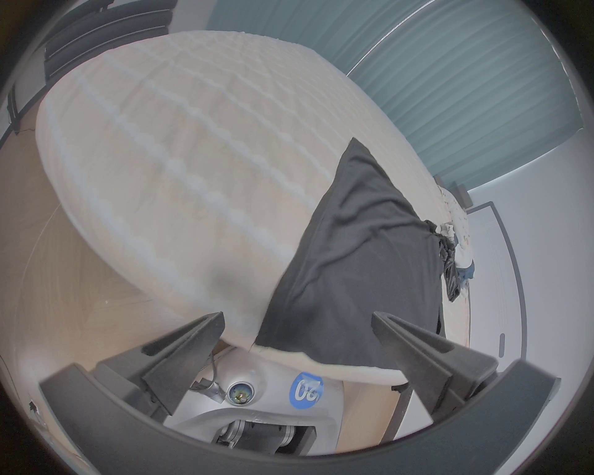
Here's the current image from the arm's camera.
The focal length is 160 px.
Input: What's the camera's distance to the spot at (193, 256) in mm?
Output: approximately 118 mm
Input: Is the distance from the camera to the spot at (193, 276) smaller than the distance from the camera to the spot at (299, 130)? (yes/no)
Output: yes
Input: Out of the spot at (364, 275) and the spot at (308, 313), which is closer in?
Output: the spot at (308, 313)
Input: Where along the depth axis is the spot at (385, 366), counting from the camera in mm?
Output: approximately 190 mm
